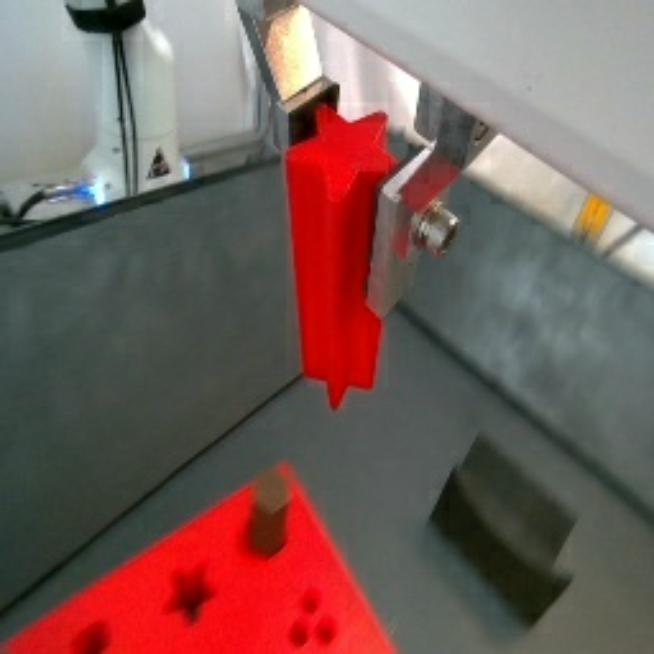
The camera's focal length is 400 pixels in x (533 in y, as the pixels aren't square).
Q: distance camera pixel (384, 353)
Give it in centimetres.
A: Around 60 cm
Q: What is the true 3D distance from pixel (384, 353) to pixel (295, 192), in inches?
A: Around 20 in
